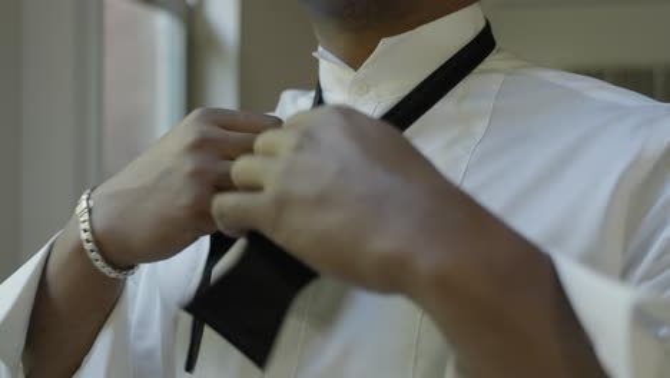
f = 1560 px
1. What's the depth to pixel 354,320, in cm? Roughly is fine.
approximately 125 centimeters
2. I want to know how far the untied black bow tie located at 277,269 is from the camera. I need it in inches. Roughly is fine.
approximately 44 inches
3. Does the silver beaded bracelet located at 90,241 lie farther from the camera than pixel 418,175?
yes
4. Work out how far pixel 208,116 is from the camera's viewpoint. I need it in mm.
approximately 1240 millimeters
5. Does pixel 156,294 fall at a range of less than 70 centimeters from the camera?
no
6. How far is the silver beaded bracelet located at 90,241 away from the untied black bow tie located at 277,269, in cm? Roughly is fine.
approximately 23 centimeters
